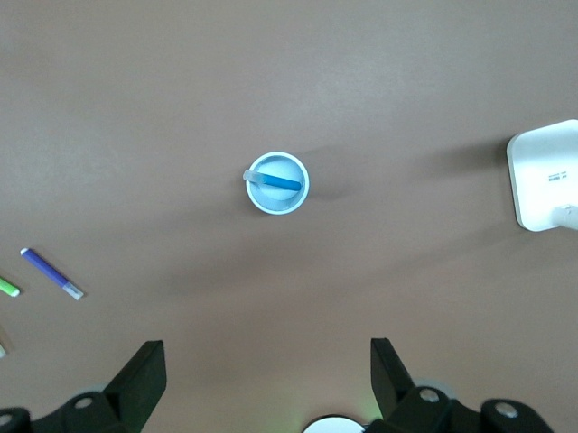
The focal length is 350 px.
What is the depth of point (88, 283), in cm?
65.1
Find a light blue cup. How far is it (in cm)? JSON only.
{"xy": [275, 200], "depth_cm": 58.3}
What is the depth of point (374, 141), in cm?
57.7
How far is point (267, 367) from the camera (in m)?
0.678
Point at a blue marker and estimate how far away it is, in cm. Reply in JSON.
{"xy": [27, 253], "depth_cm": 63.0}
